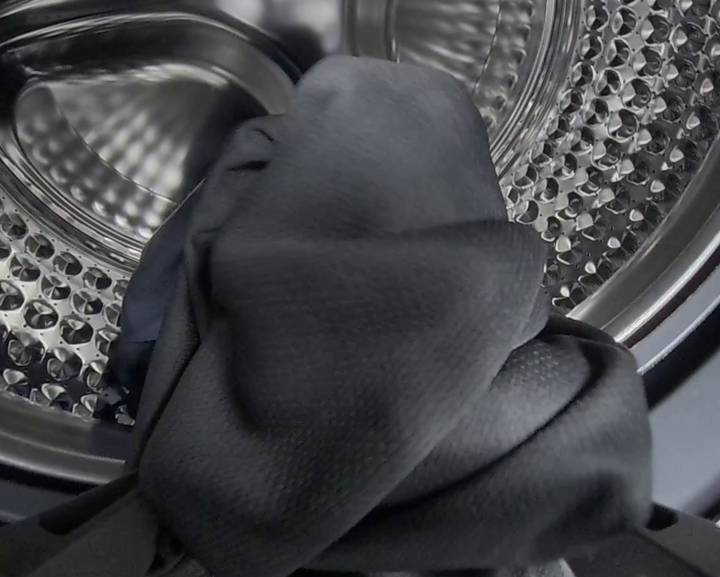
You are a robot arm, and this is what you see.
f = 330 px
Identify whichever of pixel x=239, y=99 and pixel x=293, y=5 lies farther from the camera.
pixel x=239, y=99
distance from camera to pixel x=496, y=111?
26.4 centimetres
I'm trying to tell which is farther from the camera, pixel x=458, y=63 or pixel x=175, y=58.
pixel x=458, y=63
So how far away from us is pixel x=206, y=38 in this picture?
16.1 centimetres
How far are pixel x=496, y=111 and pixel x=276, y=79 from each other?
19.5 centimetres
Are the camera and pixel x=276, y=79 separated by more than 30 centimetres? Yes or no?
no
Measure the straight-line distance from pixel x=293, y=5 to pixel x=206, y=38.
5.7 centimetres
